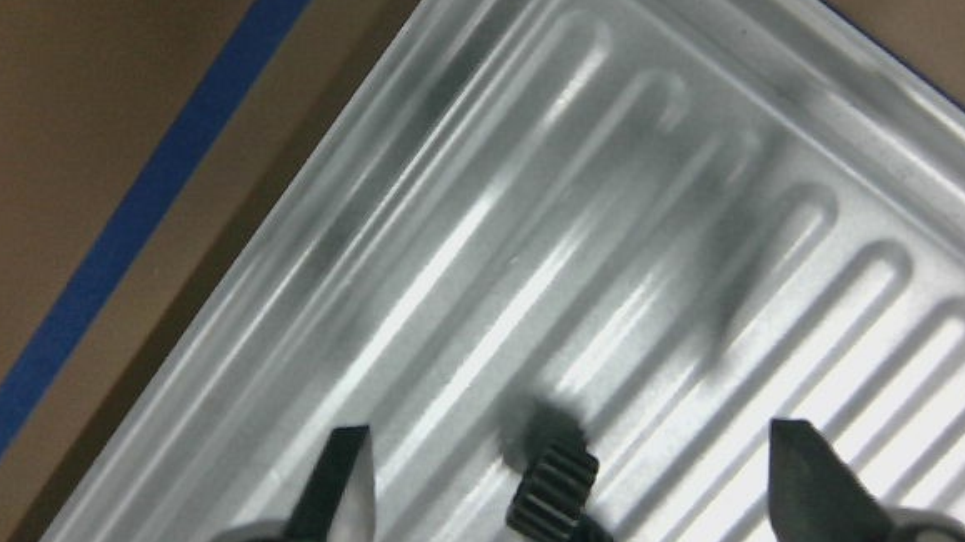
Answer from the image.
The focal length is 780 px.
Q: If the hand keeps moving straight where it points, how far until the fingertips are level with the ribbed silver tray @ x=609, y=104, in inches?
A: Along the tool axis, the ribbed silver tray @ x=609, y=104 sits beyond the tool tip by 0.4 inches.
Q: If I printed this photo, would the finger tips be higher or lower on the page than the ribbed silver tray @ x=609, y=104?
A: In the photo, the finger tips appear lower than the ribbed silver tray @ x=609, y=104.
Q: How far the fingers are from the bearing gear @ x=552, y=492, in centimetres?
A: The distance from the fingertips to the bearing gear @ x=552, y=492 is 1.0 centimetres.
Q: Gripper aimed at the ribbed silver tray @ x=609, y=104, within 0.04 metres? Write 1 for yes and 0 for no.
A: 0
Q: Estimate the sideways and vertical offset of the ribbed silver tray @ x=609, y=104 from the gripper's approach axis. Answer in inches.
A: The alignment correction needed for the ribbed silver tray @ x=609, y=104 in the end effector's frame is 0.4 inches right and 2.8 inches up.
